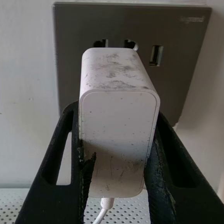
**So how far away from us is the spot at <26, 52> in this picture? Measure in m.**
Looks like 0.155 m.

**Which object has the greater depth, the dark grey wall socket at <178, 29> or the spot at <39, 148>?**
The spot at <39, 148>, it's more distant.

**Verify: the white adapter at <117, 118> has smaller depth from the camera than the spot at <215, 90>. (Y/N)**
Y

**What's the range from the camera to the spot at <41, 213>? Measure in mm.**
68 mm from the camera.

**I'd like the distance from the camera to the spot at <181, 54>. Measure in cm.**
It's about 15.6 cm away.

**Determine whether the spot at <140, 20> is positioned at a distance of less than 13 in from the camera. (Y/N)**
Y

